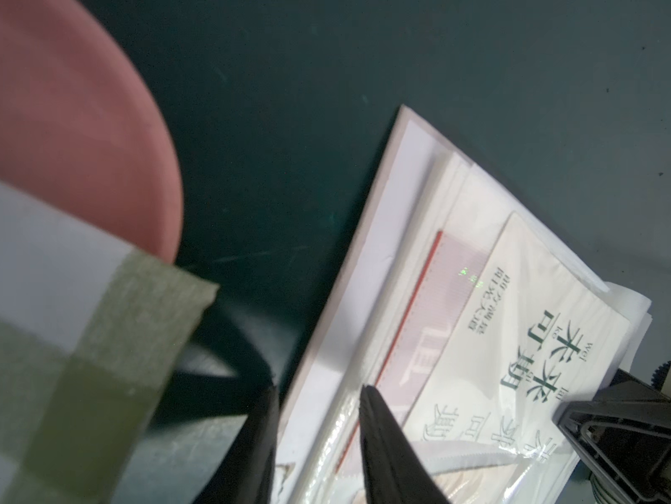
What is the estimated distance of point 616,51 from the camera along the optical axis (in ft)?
0.441

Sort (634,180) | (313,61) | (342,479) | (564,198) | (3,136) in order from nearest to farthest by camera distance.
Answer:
(3,136) → (313,61) → (342,479) → (564,198) → (634,180)

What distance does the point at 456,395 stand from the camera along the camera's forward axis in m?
0.134

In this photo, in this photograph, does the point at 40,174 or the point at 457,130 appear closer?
the point at 40,174

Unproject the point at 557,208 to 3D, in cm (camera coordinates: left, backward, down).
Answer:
(-11.0, -14.6, -2.0)

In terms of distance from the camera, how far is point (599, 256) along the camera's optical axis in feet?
0.613

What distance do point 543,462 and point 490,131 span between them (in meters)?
0.222

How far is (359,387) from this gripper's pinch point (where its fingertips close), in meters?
0.015

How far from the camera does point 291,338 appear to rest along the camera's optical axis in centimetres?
8.9

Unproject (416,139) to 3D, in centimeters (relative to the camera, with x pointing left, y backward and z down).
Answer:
(-2.5, -9.0, -3.4)

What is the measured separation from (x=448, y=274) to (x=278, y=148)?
7.8 cm

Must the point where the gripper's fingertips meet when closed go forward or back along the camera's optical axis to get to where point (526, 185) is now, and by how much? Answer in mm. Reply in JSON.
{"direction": "forward", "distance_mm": 31}

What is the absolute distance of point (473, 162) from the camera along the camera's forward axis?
10.6 centimetres

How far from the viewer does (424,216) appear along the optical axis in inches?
3.91

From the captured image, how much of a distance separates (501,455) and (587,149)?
164mm

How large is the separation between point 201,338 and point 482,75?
11.9 cm

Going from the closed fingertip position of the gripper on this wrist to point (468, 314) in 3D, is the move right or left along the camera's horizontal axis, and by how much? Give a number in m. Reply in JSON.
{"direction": "right", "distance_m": 0.061}

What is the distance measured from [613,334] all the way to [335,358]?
222 millimetres

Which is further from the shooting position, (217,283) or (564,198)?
(564,198)

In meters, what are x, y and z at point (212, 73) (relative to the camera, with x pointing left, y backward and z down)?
(0.027, -0.059, -0.036)

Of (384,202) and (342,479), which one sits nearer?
(384,202)

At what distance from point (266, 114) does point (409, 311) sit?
7.8 centimetres

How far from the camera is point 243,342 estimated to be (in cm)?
8.3

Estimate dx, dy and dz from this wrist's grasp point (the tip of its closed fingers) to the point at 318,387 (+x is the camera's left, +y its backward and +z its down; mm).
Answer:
(1, 0, -6)

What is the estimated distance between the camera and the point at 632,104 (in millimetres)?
157

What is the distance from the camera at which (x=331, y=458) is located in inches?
4.21

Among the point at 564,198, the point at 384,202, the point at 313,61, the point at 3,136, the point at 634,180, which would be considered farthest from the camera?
the point at 634,180
